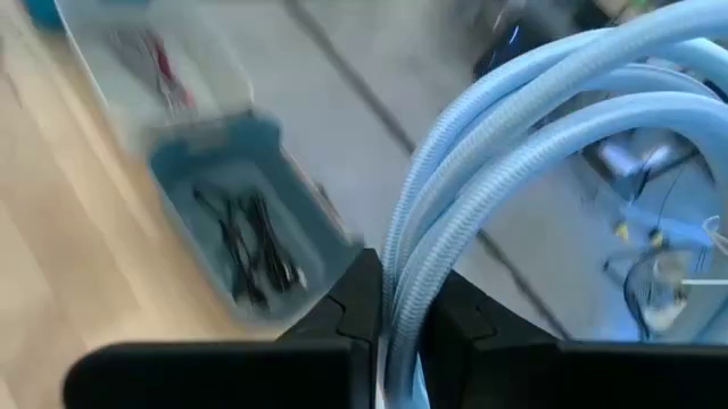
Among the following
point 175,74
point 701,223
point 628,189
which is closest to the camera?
point 175,74

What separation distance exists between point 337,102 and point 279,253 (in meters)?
1.585

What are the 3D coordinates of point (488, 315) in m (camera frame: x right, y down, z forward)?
(0.023, 0.021, 0.067)

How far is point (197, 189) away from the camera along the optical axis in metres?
0.402

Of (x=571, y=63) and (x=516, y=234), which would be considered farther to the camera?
(x=516, y=234)

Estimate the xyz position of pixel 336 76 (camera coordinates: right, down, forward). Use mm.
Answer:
(-141, -674, 1973)

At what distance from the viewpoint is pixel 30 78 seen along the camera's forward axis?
0.383 m

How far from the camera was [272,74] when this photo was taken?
5.805 feet

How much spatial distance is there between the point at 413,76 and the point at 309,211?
2.091 m

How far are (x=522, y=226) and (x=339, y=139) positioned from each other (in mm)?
1127

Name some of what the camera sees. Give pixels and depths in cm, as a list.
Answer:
- white coil (423, 256): 7.6 cm

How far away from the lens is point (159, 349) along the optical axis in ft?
0.117

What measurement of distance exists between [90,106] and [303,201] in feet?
0.828

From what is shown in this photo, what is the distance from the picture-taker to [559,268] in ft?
6.599

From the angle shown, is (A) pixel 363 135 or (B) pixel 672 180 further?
(B) pixel 672 180

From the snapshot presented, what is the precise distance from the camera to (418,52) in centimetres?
247.9

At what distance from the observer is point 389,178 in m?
1.773

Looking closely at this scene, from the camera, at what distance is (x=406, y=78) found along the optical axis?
7.417ft
